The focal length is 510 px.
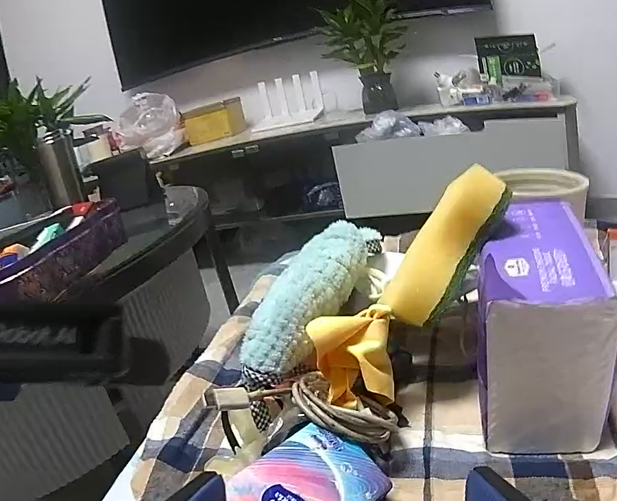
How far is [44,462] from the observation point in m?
0.45

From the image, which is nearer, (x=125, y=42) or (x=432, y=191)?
(x=432, y=191)

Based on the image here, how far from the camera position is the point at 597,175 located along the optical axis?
151.3 cm

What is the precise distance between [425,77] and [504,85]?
342 mm

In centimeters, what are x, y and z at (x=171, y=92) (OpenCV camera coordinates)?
(-54.6, -64.5, 192.3)

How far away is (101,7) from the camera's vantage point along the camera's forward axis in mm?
1889

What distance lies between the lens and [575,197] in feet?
1.11

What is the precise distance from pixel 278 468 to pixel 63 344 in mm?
153

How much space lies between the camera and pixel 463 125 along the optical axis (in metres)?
1.21

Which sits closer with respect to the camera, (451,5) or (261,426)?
(261,426)

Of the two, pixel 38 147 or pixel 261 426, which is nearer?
pixel 261 426

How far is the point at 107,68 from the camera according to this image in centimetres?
201.3

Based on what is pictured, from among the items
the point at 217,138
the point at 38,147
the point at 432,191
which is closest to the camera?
the point at 38,147

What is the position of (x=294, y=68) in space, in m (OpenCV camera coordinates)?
(-0.056, -0.640, 1.705)

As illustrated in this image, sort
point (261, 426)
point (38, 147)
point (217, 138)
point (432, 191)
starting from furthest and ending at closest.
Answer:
point (217, 138), point (432, 191), point (38, 147), point (261, 426)

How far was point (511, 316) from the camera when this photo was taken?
0.22 m

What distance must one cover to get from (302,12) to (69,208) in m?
1.23

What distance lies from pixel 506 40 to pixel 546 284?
4.661 ft

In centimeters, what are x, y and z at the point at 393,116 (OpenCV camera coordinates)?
(21.2, -35.2, 127.1)

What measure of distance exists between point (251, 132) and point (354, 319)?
145.3 centimetres

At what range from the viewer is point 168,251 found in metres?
0.65

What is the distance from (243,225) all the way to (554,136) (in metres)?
0.99

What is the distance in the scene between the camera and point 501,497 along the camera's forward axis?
9.3 cm
